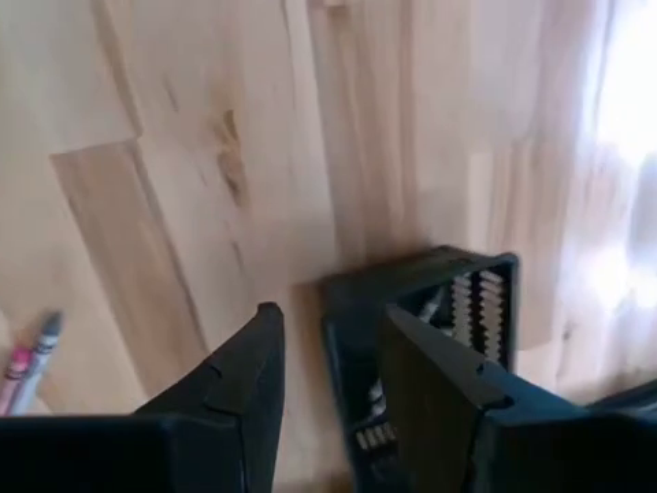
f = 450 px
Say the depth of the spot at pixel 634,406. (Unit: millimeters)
~419 millimeters.

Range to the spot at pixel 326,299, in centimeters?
~26.3 centimeters.

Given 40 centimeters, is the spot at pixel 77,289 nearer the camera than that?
Yep.

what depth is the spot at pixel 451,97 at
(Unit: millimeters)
~251 millimeters.

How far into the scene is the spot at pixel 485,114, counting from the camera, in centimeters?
~26.2 centimeters.

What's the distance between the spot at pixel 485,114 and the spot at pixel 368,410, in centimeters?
~21.0 centimeters.

